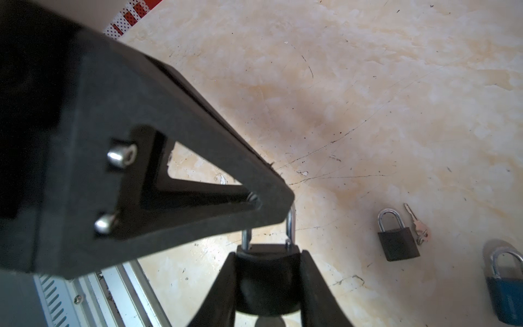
Input: Estimate the distance from the camera to the padlock located at x=398, y=243.
Output: 197 millimeters, roughly.
Input: will need to grip the padlock located at x=398, y=243, how wide is it
Output: 34 millimeters, roughly.
